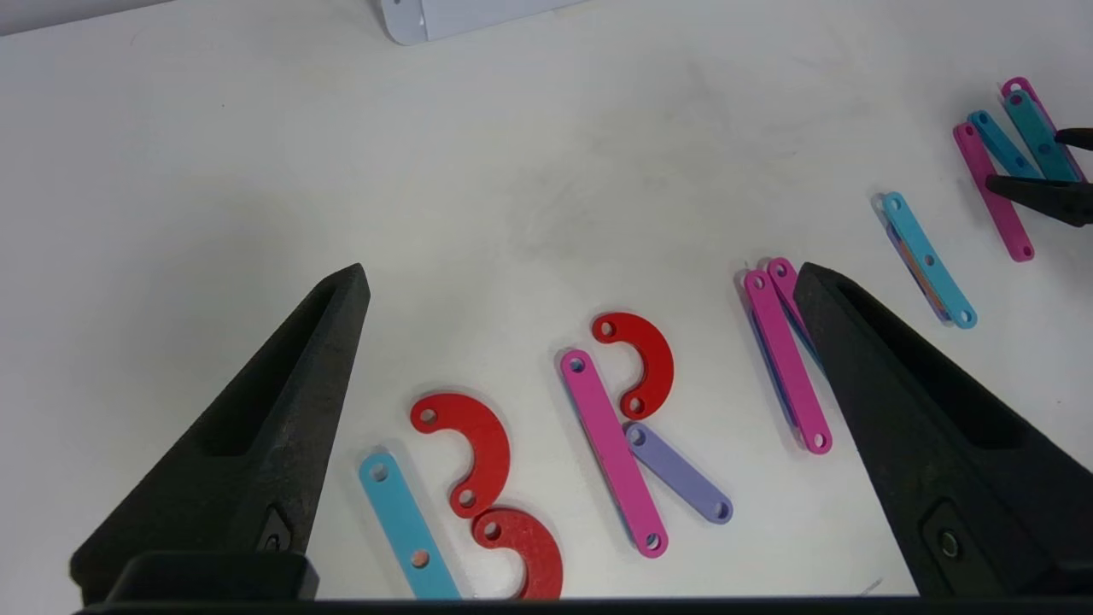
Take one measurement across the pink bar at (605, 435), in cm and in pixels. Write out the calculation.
Actual size ≈ 13.1 cm
Opposite edges: (570, 351), (657, 556)
Size in the image = √((657 - 570)² + (556 - 351)²) = 223 px
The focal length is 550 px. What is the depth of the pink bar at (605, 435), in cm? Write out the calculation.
Distance = focal length × actual size / size in the image = 550 × 13.1 / 223 = 32.3 cm
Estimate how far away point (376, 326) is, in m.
0.319
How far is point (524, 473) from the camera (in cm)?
32.2
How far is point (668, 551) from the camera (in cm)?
33.5
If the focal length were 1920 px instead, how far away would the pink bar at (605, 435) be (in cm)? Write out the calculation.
Distance = focal length × actual size / size in the image = 1920 × 13.1 / 223 = 112.8 cm
